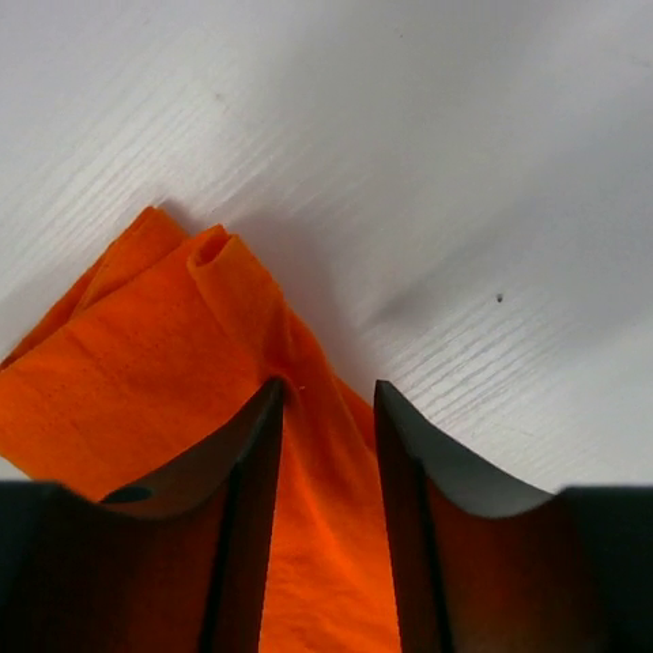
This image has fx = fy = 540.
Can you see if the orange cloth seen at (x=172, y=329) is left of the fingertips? Yes
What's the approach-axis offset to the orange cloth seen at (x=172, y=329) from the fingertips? 1.9 centimetres
